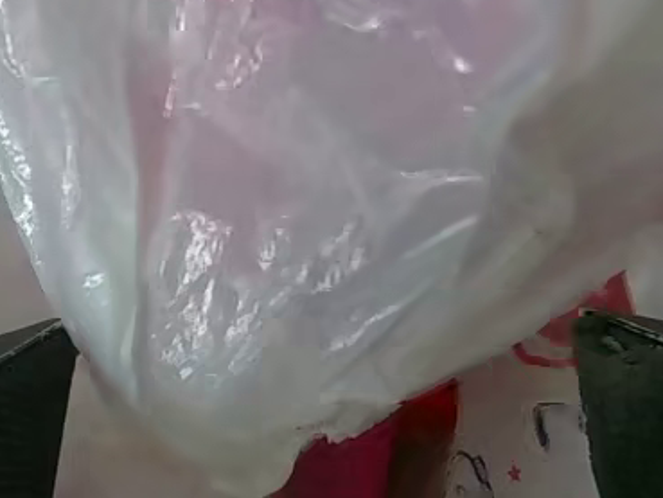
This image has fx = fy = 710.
please estimate depth for the point at <169, 353>
Measure in centimetres.
Answer:
About 8.6 cm.
Let me know the depth of the point at <309, 360>. Measure in centimetres.
Answer:
Looks like 8.5 cm.
How far does the point at <135, 331> lie from the point of view of this shot (centimetres)?
Answer:
8.7 cm, roughly.
Using depth, how far is the point at <309, 360> from the point at <171, 360> (centimetres)?
Answer:
Best guess: 1.7 cm.
The point at <171, 360> — depth (centimetres)?
Answer:
8.6 cm from the camera.
The point at <6, 409> is less than 11 cm from camera, true?
Answer:
Yep
